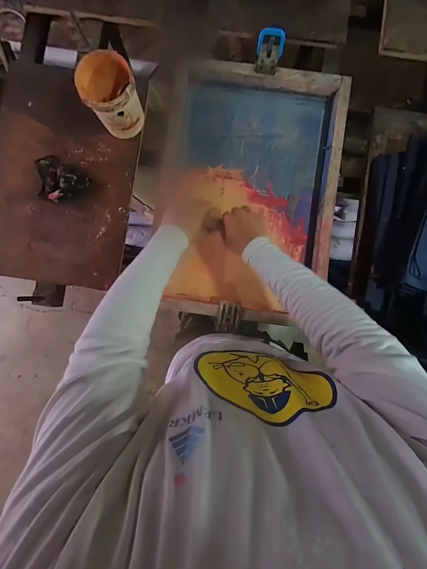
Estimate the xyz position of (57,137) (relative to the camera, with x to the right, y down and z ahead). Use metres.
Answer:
(-0.446, -0.422, 0.654)

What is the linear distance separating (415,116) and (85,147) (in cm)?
89.4

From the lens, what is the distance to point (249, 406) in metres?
0.270

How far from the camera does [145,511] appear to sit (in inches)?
6.33

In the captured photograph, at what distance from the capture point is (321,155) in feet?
2.031

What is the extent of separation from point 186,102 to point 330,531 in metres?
0.824

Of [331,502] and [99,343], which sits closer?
[331,502]

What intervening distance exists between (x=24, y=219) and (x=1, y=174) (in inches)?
6.55

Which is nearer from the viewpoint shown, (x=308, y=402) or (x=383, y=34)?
(x=308, y=402)

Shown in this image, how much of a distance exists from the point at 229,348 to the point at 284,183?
18.16 inches

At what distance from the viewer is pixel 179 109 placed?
61.8cm

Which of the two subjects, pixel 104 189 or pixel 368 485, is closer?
pixel 368 485

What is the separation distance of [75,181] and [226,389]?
2.106 feet

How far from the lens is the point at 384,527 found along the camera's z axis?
0.498 ft

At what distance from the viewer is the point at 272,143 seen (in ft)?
2.014

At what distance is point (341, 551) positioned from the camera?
140 mm

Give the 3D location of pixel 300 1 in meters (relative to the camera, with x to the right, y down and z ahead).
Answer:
(0.247, -0.807, 0.650)

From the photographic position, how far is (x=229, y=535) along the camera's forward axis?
0.487ft

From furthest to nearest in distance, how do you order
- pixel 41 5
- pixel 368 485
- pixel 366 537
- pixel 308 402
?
pixel 41 5, pixel 308 402, pixel 368 485, pixel 366 537

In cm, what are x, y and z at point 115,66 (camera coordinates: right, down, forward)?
(-24.2, -53.9, 56.3)

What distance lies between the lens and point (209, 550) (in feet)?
0.468

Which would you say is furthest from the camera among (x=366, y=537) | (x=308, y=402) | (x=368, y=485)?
(x=308, y=402)

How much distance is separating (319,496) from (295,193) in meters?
0.618
